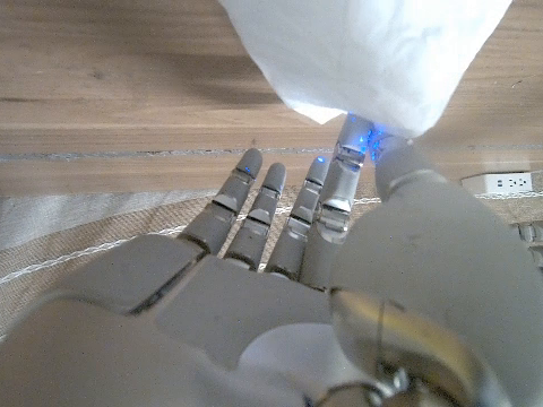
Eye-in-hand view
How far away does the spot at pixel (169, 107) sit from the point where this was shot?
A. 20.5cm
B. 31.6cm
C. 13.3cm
A.
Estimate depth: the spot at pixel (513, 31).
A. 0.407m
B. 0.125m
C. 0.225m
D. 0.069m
B.
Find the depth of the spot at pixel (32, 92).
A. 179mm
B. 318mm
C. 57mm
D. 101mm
A.
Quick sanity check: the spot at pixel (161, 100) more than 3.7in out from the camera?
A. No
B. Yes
B.
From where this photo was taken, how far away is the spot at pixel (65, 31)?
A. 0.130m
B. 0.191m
A.
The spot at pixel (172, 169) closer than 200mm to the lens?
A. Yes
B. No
B.
